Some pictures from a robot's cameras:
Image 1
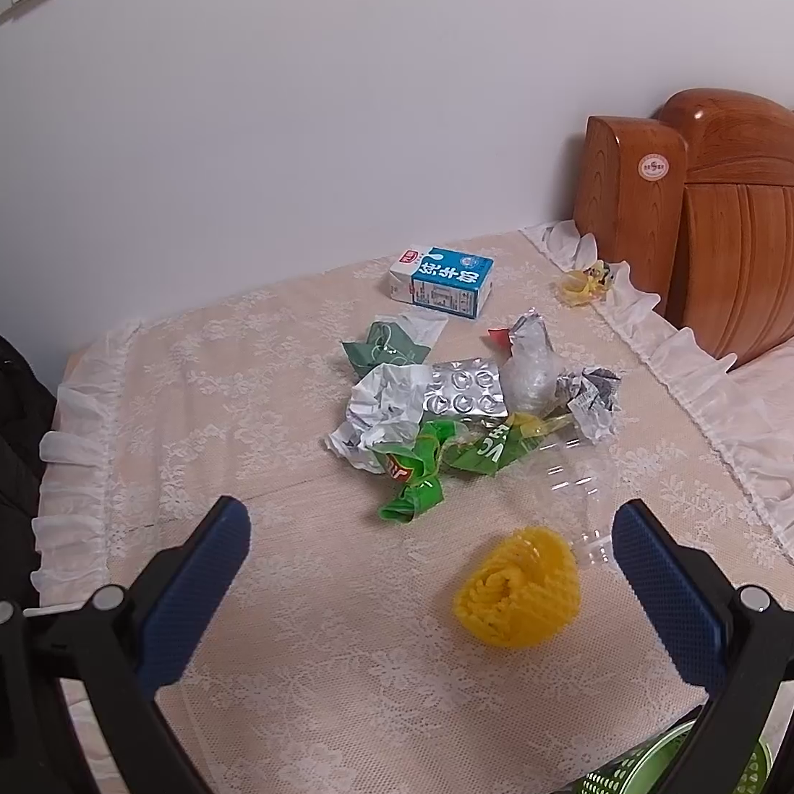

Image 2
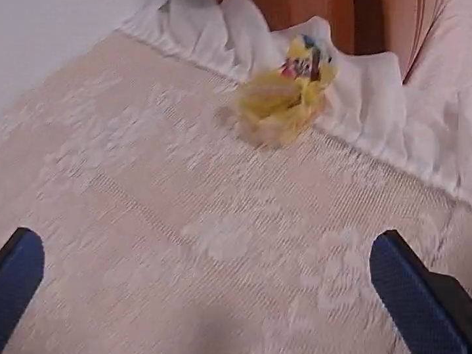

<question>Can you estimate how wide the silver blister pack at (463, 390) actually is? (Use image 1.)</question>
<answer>6.4 cm.</answer>
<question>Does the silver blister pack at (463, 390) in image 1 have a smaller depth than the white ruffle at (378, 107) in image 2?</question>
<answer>No.</answer>
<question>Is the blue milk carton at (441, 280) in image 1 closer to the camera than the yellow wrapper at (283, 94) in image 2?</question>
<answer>No.</answer>
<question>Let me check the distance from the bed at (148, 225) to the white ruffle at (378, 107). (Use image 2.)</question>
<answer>15.9 cm.</answer>
